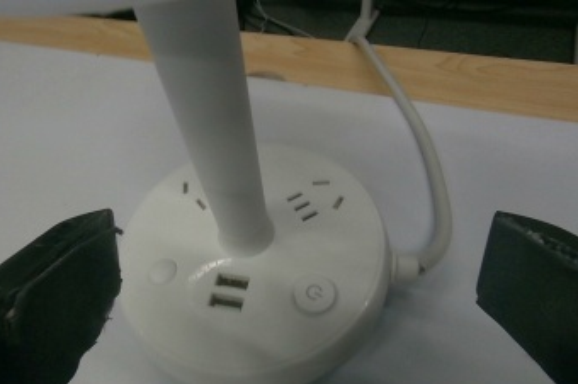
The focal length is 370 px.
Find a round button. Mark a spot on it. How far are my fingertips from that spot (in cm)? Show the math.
Where the fingertips would meet: pixel (288, 225), depth ~ 11.2 cm
Round button: pixel (313, 289), depth ~ 14.2 cm
Forward = object depth - fingertip depth = 14.2 - 11.2 = 3.0 cm
Right of the fingertips ~ 1.2 cm
Down from the fingertips ~ 2.7 cm
Total distance = sqrt(forward**2 + right**2 + down**2) = sqrt(3.0**2 + 1.2**2 + 2.7**2) = 4.2 cm
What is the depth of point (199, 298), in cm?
14.7
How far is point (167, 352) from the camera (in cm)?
13.7
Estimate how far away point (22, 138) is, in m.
0.276
